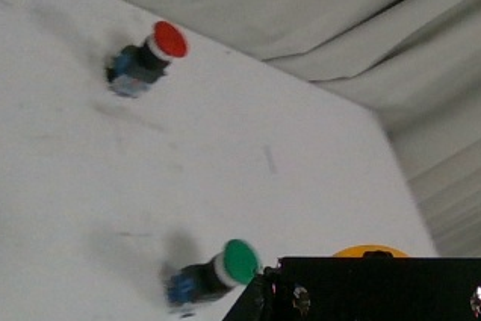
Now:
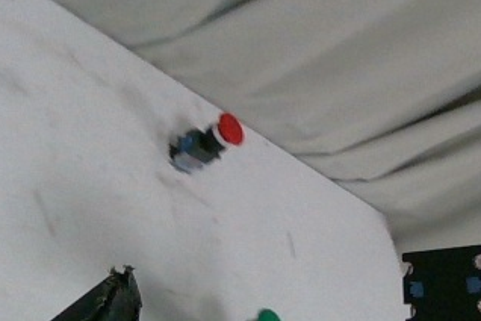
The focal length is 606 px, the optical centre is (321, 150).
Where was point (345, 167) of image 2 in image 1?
[323, 65]
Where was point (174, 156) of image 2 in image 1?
[112, 80]
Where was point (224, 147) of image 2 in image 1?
[167, 62]
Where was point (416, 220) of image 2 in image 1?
[411, 113]
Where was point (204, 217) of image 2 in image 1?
[159, 144]
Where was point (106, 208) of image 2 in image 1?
[29, 151]
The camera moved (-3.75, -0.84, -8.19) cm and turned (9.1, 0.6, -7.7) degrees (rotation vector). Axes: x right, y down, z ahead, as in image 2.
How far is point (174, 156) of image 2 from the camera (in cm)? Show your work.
In image 1: (112, 80)
Lens distortion: small
Without the rotation = (112, 80) rotated by (-9.1, -0.6, 7.7) degrees = (112, 149)
Shift in x = 112 - 174 = -62 px
Pixels from centre = 112 - 321 = -209 px
Depth = (focal length * move right - pixels from centre * move ahead) / shift = (606 * (-3.75) - (-209) * (-8.19)) / (-62) = (-2272.5 - 1711.71) / (-62) = -3984.21 / (-62) = 64.3 cm
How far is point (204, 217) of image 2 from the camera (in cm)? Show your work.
In image 1: (159, 144)
Lens distortion: small
Without the rotation = (159, 144) rotated by (-9.1, -0.6, 7.7) degrees = (147, 218)
Shift in x = 147 - 204 = -57 px
Pixels from centre = 147 - 321 = -174 px
Depth = (focal length * move right - pixels from centre * move ahead) / shift = (606 * (-3.75) - (-174) * (-8.19)) / (-57) = (-2272.5 - 1425.06) / (-57) = -3697.56 / (-57) = 64.9 cm
